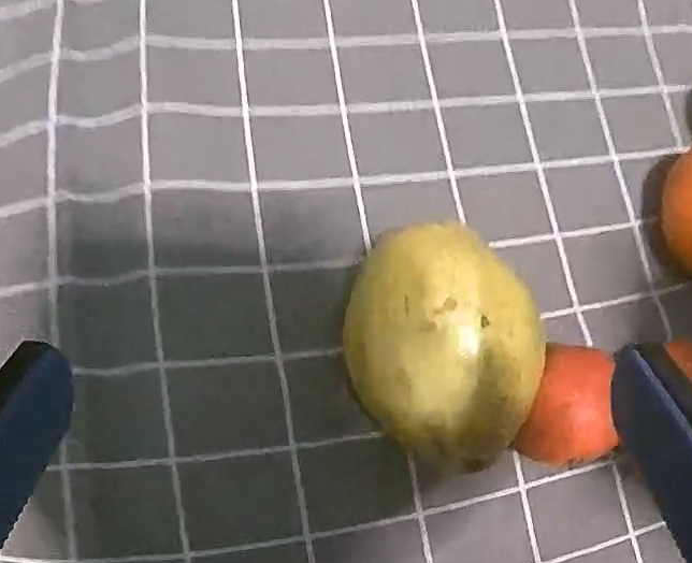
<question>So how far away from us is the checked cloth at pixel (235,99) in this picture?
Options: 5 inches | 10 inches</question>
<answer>10 inches</answer>
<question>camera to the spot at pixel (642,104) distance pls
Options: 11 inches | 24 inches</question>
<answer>11 inches</answer>
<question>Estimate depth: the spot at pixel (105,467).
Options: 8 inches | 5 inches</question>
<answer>8 inches</answer>
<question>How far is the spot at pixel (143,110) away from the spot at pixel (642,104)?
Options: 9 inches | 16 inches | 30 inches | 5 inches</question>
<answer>9 inches</answer>
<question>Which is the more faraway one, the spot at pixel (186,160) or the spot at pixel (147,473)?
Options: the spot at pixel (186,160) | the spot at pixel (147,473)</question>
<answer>the spot at pixel (186,160)</answer>
